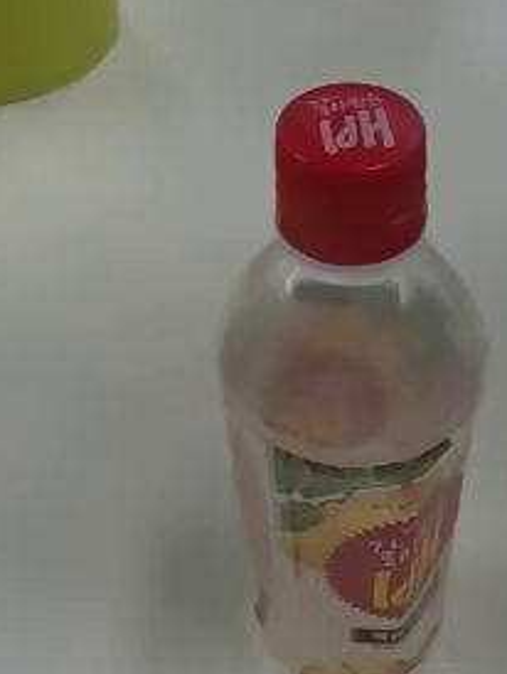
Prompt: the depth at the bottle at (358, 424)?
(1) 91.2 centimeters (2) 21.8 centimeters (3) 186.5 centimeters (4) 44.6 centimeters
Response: 2

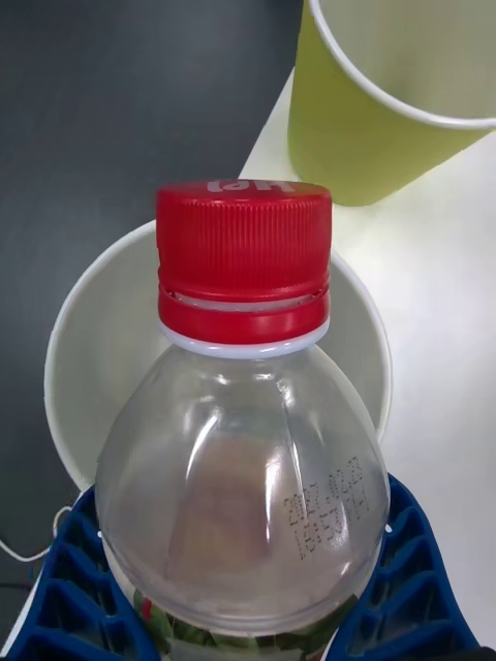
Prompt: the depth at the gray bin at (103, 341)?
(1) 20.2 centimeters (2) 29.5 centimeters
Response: 2

